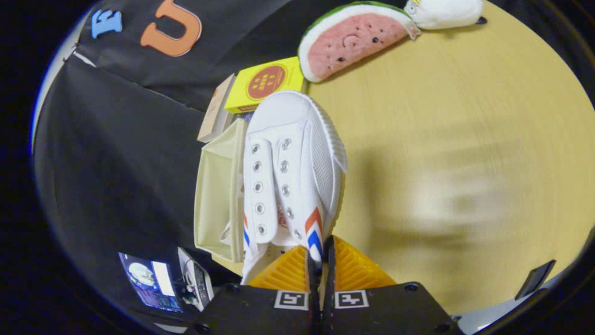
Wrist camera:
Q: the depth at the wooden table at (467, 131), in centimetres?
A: 14.3
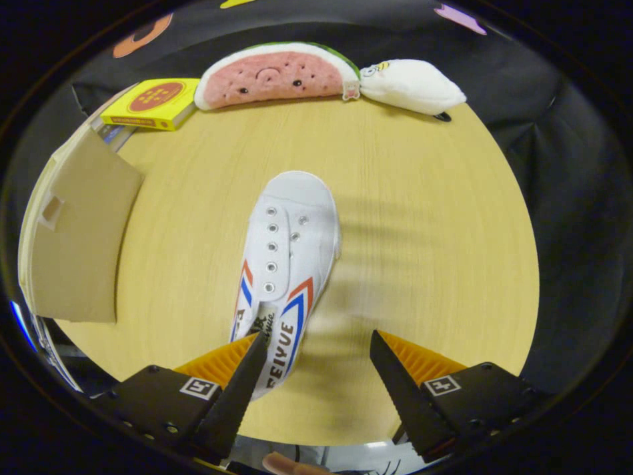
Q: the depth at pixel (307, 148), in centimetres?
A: 26.5
